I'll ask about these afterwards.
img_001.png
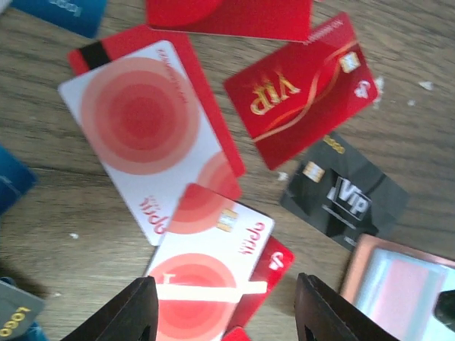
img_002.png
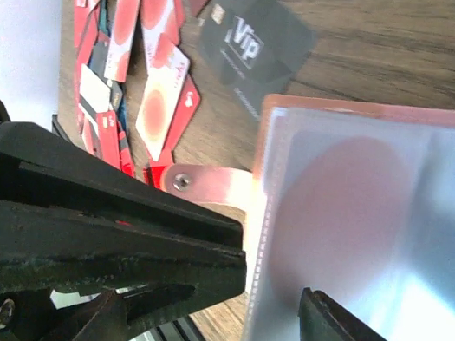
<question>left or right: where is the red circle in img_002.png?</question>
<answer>Left</answer>
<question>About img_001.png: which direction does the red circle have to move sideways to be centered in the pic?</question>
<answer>Right</answer>
